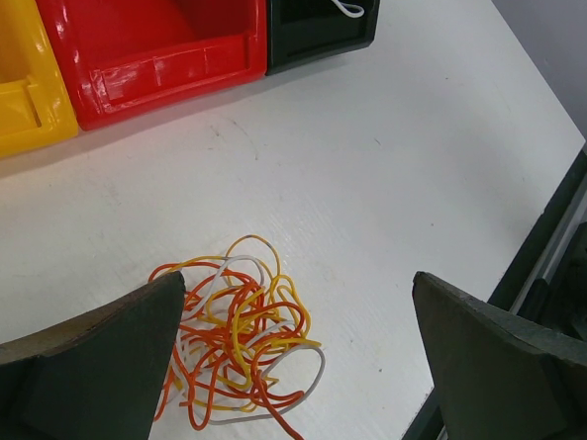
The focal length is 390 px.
From the camera's view, does the gripper sit left or right of the red bin at (165, 54)? right
Horizontal position check: is the red bin at (165, 54) right or left of the yellow bin at (27, 109) in the image? right
Taking the yellow bin at (27, 109) as the reference, is the black bin at (309, 30) farther or closer from the camera's point of view? farther
Moving the yellow bin at (27, 109) toward the black bin at (309, 30): is that a move to the left or to the right in this view? right
Where is the yellow bin at (27, 109) vertically in the frame compared to the black bin at (309, 30), up or down? down
